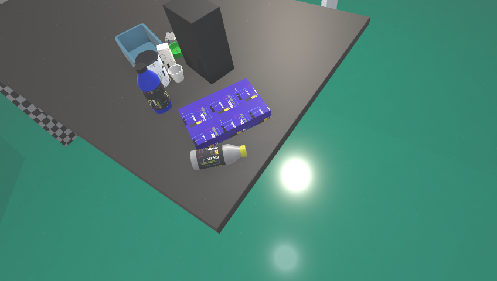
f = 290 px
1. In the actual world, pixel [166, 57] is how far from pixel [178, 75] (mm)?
71 millimeters
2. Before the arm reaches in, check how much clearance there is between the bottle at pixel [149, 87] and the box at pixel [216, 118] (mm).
54 millimeters
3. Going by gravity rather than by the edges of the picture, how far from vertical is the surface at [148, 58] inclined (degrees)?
90 deg
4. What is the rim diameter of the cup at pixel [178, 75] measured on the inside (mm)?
43 millimeters
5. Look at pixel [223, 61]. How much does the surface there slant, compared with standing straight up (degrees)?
0 deg
